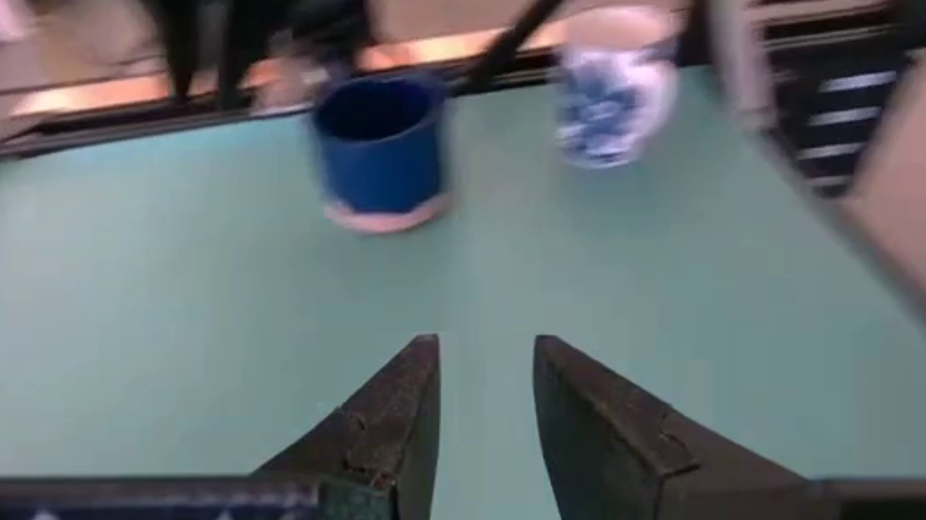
Estimate the actual length of the blue-flowered mug @ (x=619, y=39).
(A) 0.330 meters (B) 0.538 meters (C) 0.202 meters (D) 0.124 meters
Answer: (D)
Does the dark blue mug @ (x=378, y=113) stretch wider than 0.17 meters?
(A) Yes (B) No
Answer: (B)
Can the hand, opened 0.2 meters, get around the blue-flowered mug @ (x=619, y=39)?
(A) Yes (B) No
Answer: (A)
What distance is there between the dark blue mug @ (x=378, y=113) and the blue-flowered mug @ (x=619, y=39)?
(A) 0.102 meters (B) 0.194 meters
Answer: (B)
